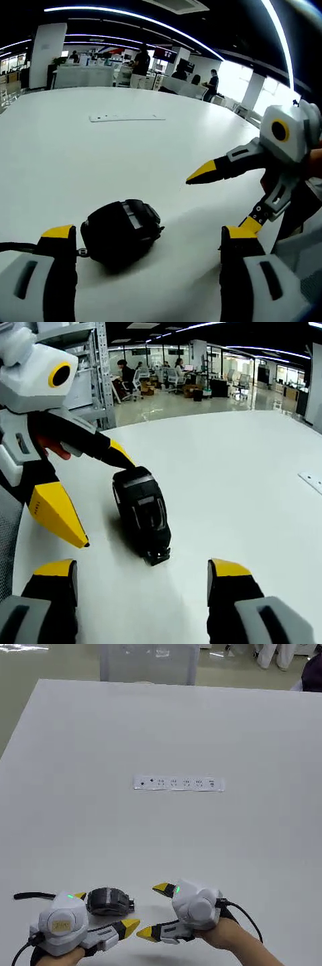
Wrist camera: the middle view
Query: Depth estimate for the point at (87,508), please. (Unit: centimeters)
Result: Around 26.3 cm.
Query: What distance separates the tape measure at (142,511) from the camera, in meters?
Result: Approximately 0.175 m.
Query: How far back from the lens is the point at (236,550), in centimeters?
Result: 20.1 cm, roughly.
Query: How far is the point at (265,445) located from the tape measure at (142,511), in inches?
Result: roughly 17.3 in
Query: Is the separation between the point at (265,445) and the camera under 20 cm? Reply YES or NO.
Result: NO
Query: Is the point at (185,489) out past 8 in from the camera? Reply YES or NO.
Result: YES
